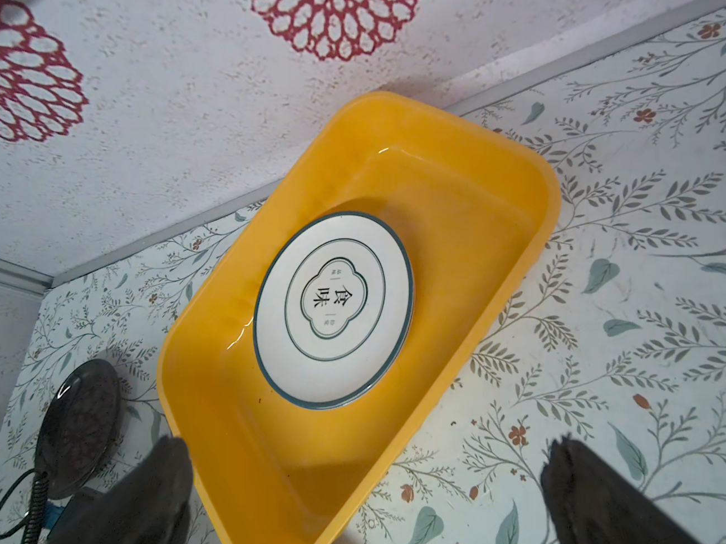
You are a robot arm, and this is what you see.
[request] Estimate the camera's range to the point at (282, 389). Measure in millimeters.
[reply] 351 mm
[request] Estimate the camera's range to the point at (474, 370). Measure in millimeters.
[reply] 308 mm
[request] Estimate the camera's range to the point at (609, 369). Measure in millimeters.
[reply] 267 mm
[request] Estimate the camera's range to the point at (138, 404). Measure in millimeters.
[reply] 480 mm
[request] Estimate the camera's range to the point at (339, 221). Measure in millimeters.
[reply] 385 mm
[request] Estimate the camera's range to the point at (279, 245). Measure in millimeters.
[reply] 411 mm
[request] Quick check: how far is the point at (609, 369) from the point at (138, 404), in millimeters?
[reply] 510 mm
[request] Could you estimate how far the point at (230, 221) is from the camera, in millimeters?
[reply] 517 mm
